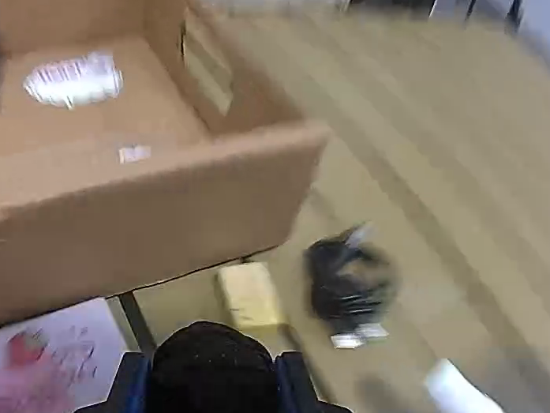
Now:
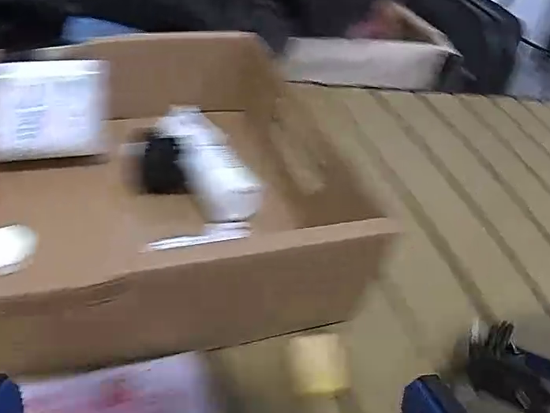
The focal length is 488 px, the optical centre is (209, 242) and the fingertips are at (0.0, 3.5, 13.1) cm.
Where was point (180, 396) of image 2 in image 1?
[98, 348]
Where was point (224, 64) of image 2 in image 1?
out of view
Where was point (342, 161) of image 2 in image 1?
[252, 69]
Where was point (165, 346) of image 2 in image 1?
[76, 292]
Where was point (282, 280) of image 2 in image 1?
[195, 203]
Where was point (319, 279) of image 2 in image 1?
[240, 200]
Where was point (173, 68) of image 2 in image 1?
out of view
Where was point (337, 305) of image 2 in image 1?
[264, 228]
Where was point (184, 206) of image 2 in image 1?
[83, 139]
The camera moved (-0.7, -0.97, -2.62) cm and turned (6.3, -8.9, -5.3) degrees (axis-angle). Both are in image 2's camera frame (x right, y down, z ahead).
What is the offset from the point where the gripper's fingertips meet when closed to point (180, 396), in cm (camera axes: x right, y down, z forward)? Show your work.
Same point in image 1: (98, 348)
Lens distortion: too large to triangulate
Estimated depth: about 19.8 cm
Right of the camera: about -1.2 cm
Down from the camera: about 6.5 cm
From the fingertips = (right, down, depth) - fingertips = (-1.2, 6.5, 19.8) - (0.0, 3.5, 13.1) = (-1.2, 3.0, 6.7) cm
Would closing now pinch that exact spot? no
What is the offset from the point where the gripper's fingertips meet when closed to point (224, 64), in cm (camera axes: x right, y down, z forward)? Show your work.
Same point in image 1: out of view, so can't triangulate
Estimated depth: about 34.1 cm
Right of the camera: about 1.1 cm
Down from the camera: about -13.1 cm
From the fingertips = (right, down, depth) - fingertips = (1.1, -13.1, 34.1) - (0.0, 3.5, 13.1) = (1.1, -16.6, 21.0) cm
Would closing now pinch that exact spot? no
